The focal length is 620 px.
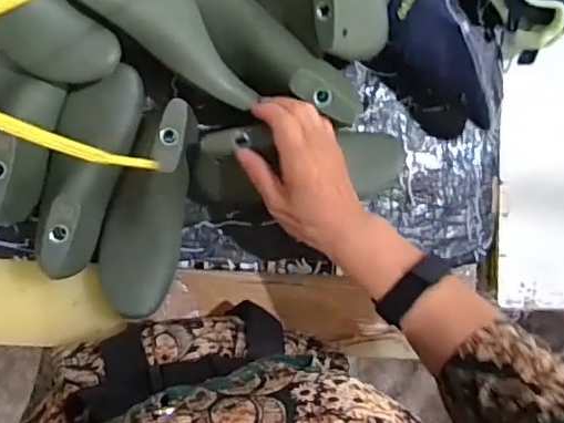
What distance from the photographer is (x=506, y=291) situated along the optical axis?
2.132ft

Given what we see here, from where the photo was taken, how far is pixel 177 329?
50.1cm

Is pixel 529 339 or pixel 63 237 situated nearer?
pixel 529 339

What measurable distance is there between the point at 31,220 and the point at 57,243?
0.266ft

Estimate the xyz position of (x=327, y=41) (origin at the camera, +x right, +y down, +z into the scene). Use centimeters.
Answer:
(3.9, -14.6, 53.0)

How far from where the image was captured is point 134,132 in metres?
0.549

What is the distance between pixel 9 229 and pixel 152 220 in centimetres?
13.6

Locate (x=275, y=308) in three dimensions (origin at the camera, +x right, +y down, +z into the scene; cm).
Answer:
(-0.7, 9.7, 61.8)

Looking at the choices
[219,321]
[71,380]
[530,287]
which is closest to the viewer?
[71,380]

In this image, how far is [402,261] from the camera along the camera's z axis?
1.546ft

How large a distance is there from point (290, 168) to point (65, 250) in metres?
0.193

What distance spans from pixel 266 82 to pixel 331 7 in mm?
83

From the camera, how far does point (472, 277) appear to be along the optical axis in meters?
0.654

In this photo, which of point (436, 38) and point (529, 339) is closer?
point (529, 339)

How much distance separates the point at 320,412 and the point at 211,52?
13.25 inches

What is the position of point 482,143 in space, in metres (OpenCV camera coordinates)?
(0.205, -0.070, 0.637)

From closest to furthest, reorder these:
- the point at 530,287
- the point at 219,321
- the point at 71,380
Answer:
the point at 71,380 → the point at 219,321 → the point at 530,287

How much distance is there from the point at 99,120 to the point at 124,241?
0.109 m

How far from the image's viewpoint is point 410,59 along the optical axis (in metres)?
0.577

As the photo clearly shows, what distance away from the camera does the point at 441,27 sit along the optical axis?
0.552 meters

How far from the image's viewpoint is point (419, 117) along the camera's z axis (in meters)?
0.625

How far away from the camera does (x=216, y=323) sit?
1.700 feet
